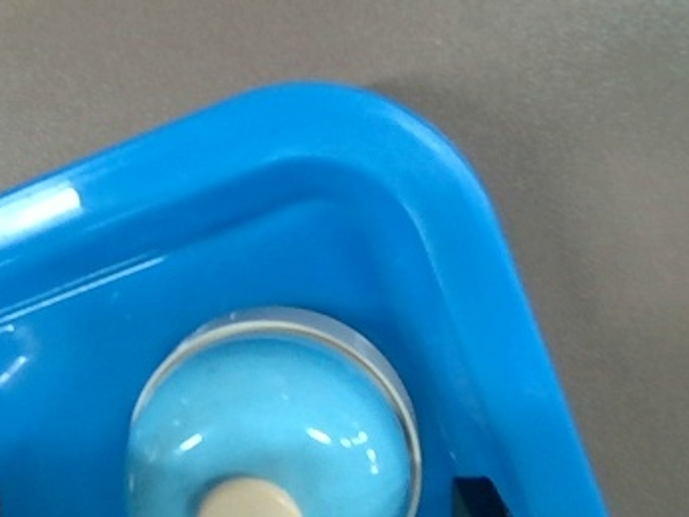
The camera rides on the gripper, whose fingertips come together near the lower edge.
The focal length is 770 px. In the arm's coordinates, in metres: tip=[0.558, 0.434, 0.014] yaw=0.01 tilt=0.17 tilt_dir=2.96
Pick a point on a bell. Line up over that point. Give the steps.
Bell: at (272, 492)
Where the gripper would land: (225, 494)
Gap right in the image: about 0.014 m
Gap up in the image: about 0.012 m
Image right, in the arm's axes = (cos(yaw), sin(yaw)) = (cos(0.01), sin(0.01)) = (1.000, 0.010)
Image up, in the arm's axes = (-sin(yaw), cos(yaw)) = (-0.010, 1.000)
Move = gap right * image right + gap up * image up = 0.014 * (1.000, 0.010) + 0.012 * (-0.010, 1.000) = (0.014, 0.012) m
Target = tip + move = (0.558, 0.434) + (0.014, 0.012) = (0.572, 0.446) m
Distance to move = sqrt(0.014^2 + 0.012^2) = 0.018 m
Lined up already (within 0.02 m)? 0.018 < 0.02, so yes
